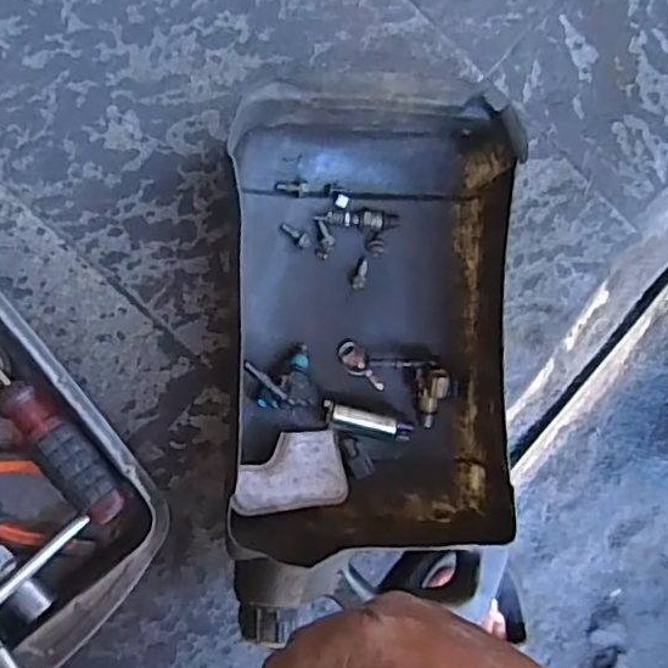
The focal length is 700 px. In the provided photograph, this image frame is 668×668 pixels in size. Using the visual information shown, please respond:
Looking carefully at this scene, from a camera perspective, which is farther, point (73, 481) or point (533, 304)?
point (533, 304)

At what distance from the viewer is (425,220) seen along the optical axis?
502 mm

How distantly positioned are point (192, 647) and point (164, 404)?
0.548 feet

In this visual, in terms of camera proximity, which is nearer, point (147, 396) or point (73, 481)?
point (73, 481)

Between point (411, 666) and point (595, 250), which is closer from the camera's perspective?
point (411, 666)

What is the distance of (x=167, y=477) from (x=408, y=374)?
182 mm

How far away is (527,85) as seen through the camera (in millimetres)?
528

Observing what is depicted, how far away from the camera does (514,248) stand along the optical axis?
52.4 centimetres

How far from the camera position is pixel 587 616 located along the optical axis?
576mm

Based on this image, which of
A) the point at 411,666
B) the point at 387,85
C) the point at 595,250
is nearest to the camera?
the point at 411,666

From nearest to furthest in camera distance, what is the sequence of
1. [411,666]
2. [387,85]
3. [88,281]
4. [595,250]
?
[411,666] < [387,85] < [88,281] < [595,250]

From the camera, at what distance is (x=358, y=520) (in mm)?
476

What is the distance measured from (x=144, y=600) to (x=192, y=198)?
0.276 metres

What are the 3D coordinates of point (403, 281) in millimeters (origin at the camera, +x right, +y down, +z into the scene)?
(50, -38, 502)

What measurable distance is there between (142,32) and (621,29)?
0.361 meters

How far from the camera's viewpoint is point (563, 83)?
0.532 metres

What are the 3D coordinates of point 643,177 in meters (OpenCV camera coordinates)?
(0.239, -0.121, 0.538)

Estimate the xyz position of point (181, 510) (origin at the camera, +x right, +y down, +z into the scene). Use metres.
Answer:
(-0.105, 0.122, 0.484)

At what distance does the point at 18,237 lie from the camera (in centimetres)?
47.3

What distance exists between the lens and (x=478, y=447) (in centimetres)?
49.0

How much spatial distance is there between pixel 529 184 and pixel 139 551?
375 millimetres

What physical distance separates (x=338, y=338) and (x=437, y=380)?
0.077 m

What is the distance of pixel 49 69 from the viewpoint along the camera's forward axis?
1.580ft
